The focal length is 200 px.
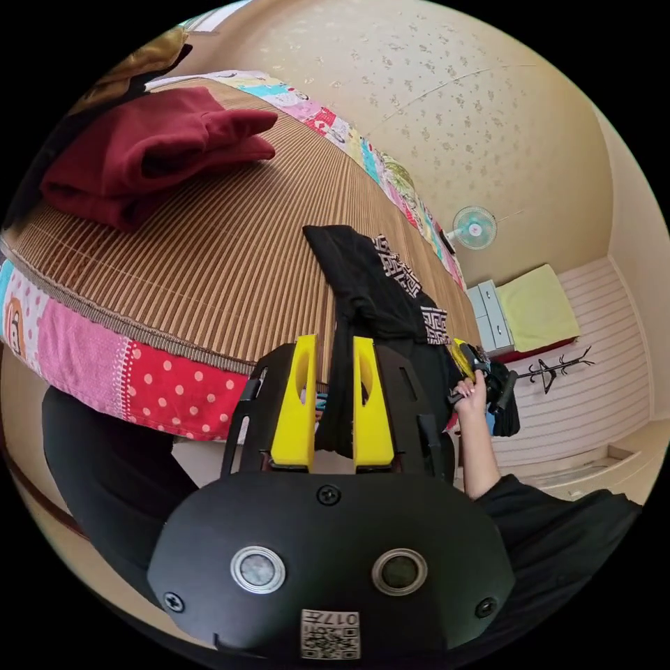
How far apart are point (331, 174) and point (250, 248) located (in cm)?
49.1

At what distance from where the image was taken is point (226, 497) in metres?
0.042

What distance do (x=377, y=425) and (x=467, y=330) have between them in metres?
1.337

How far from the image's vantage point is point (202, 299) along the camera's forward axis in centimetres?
18.8

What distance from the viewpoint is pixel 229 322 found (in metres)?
0.203

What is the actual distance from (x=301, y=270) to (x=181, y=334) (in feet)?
0.668

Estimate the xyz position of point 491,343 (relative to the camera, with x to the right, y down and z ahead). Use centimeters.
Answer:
(206.4, 0.3, 215.8)

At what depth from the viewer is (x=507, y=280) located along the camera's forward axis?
2320 millimetres

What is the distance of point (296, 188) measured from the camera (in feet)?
1.168

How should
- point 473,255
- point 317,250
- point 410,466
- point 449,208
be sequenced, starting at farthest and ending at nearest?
point 473,255 > point 449,208 > point 317,250 > point 410,466

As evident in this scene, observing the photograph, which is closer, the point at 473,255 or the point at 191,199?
the point at 191,199

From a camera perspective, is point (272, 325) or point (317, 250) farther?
point (317, 250)

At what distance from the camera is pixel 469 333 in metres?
1.148

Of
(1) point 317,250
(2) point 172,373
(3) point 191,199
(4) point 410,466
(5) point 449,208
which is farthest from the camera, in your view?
(5) point 449,208

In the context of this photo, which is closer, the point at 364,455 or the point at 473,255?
the point at 364,455

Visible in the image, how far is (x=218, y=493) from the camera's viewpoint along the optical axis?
0.139 ft

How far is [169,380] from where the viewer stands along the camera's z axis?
15.2 cm

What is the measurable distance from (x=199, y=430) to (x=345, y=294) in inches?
11.30

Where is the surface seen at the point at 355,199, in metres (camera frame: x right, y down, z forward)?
(0.059, -0.466, 0.543)

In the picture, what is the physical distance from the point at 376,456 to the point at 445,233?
7.762ft

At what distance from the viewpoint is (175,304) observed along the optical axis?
6.51 inches

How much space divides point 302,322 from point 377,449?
227mm

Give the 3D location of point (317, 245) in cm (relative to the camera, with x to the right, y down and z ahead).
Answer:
(-3.6, -17.3, 32.4)
